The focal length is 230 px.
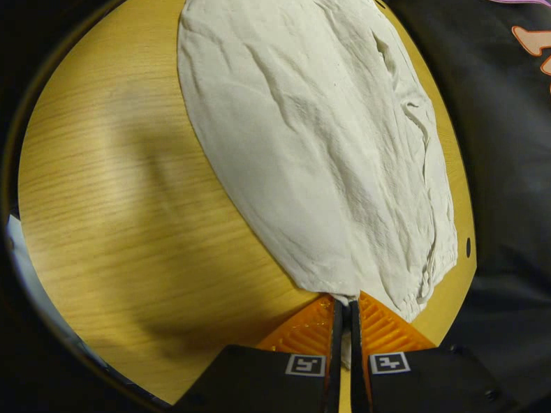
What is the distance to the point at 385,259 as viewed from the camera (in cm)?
14.4

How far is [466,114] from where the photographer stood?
1.334 feet

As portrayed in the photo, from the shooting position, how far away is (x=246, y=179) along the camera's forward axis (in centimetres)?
10.8

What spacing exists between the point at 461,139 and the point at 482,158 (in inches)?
3.86

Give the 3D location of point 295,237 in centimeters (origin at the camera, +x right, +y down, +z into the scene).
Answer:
(1.0, 1.8, 11.5)

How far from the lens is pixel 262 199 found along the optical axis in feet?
0.36

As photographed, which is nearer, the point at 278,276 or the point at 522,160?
the point at 278,276

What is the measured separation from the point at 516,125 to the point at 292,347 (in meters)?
0.69

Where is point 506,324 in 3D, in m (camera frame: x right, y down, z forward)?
(0.705, 0.483, 0.331)

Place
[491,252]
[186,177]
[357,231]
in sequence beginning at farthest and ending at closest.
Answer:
[491,252], [357,231], [186,177]

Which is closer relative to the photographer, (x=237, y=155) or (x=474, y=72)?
(x=237, y=155)

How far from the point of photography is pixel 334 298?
12.0cm

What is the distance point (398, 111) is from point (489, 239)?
0.62 m

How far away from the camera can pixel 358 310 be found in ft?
0.34

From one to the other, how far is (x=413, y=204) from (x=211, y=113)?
0.577 feet

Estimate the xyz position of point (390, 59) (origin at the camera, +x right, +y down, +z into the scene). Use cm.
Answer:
(11.2, -18.8, 17.3)

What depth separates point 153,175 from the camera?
8.8cm

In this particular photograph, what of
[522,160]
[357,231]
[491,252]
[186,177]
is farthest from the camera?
[491,252]

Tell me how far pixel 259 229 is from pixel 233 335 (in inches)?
2.52

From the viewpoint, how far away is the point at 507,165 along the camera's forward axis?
334 millimetres

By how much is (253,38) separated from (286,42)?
0.086 ft

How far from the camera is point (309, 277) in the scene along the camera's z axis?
118mm

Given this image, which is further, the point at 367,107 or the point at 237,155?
the point at 367,107
